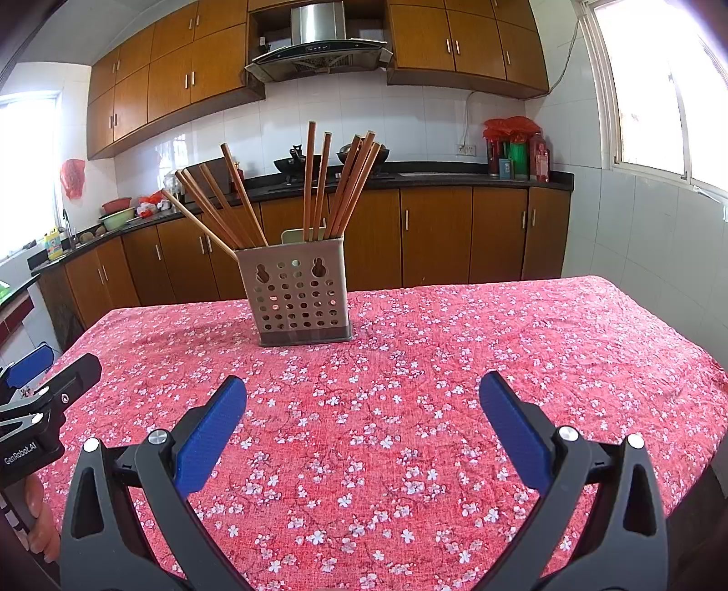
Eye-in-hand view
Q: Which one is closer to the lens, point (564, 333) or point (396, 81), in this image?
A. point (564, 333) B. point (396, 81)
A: A
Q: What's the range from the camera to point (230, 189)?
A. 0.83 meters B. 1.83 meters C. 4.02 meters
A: B
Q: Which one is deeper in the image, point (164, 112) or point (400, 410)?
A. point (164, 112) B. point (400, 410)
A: A
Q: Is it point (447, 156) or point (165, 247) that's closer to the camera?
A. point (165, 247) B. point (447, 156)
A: A
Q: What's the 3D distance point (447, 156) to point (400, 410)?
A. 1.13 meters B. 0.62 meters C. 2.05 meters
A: C
